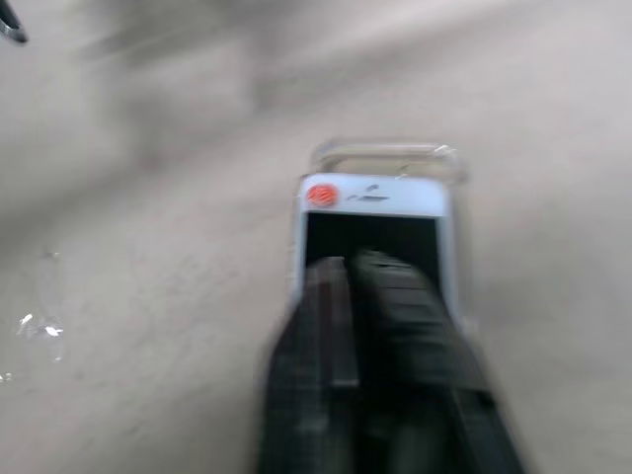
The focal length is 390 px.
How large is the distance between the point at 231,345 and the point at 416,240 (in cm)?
7.2

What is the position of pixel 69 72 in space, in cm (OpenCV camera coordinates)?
(-10.9, -7.5, 17.4)

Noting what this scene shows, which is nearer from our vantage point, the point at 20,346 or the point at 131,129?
the point at 20,346

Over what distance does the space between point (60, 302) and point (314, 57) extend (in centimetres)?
14.7

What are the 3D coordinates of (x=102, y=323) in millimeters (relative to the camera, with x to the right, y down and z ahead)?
(-75, 31, 139)

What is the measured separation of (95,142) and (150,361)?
0.312 ft

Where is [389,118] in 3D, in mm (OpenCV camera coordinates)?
(34, -52, 168)

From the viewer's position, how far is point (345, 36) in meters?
0.184

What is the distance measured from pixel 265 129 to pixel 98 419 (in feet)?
0.405

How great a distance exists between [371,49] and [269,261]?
4.41 inches

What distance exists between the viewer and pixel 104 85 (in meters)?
0.173

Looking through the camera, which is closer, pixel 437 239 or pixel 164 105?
pixel 437 239

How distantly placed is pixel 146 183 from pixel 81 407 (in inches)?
3.33

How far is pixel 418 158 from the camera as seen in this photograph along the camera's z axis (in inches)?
6.34

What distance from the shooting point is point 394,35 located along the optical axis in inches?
7.26

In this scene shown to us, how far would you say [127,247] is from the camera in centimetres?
14.9

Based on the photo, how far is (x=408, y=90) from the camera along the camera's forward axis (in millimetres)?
174

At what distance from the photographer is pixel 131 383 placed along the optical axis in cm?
13.1

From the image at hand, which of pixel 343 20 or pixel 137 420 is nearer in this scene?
pixel 137 420

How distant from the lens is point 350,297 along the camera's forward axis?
0.241ft

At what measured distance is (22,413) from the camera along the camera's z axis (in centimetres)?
12.8
